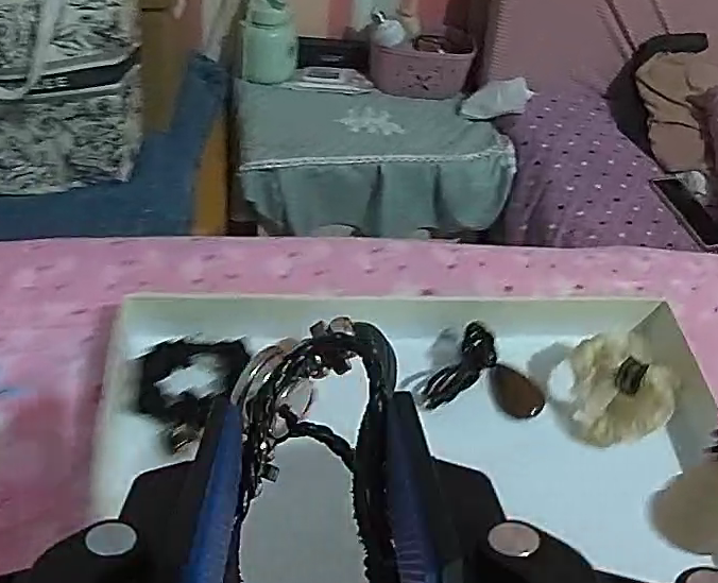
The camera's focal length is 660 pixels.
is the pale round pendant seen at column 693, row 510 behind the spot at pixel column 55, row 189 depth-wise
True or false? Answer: False
